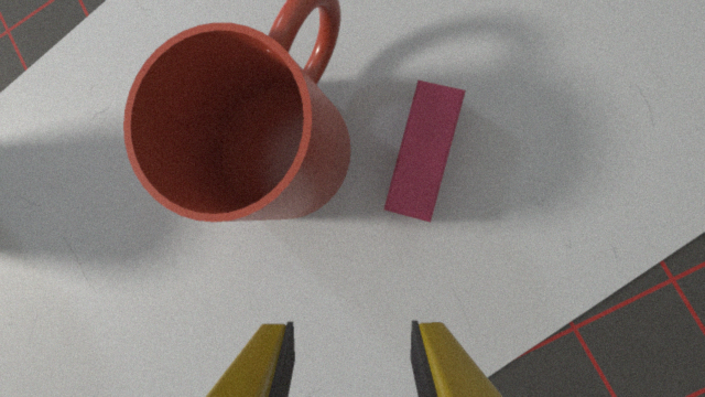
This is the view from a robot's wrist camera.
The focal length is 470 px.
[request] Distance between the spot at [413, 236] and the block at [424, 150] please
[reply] Roughly 4.9 cm
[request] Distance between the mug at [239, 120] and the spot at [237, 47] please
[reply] Roughly 6.9 cm
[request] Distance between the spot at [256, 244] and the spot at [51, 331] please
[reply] Roughly 13.7 cm
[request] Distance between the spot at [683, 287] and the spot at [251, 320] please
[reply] Roughly 21.7 cm
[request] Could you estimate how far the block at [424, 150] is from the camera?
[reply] Roughly 21.7 cm
